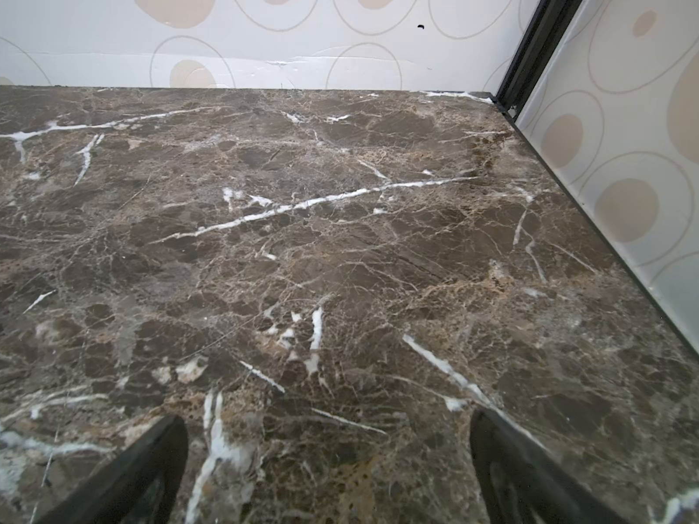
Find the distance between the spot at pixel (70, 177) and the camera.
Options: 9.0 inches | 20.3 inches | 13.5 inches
9.0 inches
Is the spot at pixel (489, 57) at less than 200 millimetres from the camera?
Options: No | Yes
No
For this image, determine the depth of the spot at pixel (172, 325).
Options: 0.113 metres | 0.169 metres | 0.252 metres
0.169 metres
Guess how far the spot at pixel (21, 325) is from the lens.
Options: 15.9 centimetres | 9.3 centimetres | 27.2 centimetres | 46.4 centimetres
15.9 centimetres
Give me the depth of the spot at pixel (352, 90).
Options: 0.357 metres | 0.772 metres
0.357 metres
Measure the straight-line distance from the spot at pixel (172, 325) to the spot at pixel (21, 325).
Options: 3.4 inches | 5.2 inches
3.4 inches
